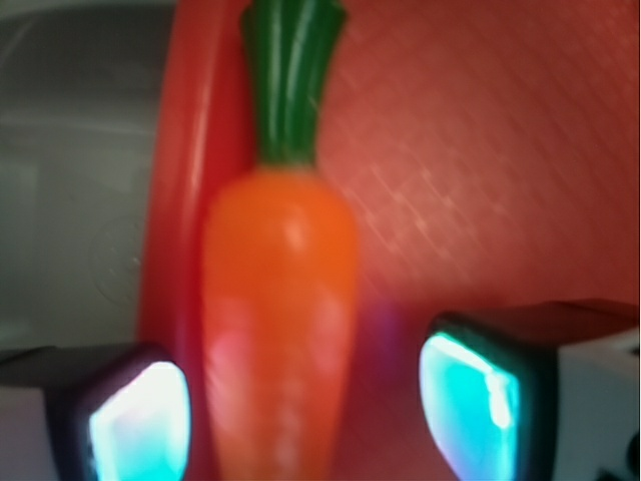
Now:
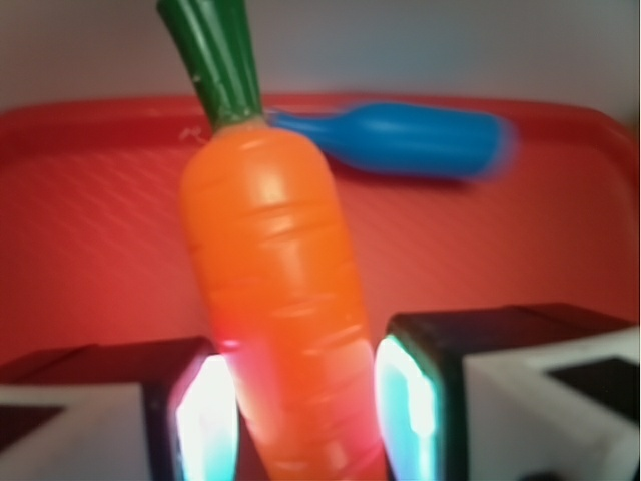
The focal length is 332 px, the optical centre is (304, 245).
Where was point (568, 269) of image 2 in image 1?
out of view
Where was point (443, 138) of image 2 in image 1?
out of view
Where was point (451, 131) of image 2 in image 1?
out of view
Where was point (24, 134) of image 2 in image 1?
out of view
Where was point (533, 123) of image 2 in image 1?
out of view
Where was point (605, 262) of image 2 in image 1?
out of view
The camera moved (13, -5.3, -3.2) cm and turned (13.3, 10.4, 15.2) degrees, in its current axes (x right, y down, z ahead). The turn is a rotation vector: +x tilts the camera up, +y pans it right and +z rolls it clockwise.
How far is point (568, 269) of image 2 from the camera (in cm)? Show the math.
In image 1: out of view, so can't triangulate
Depth by eye ≈ 17.3 cm
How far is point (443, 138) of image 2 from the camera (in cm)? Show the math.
In image 1: out of view, so can't triangulate
Depth by eye ≈ 15.1 cm
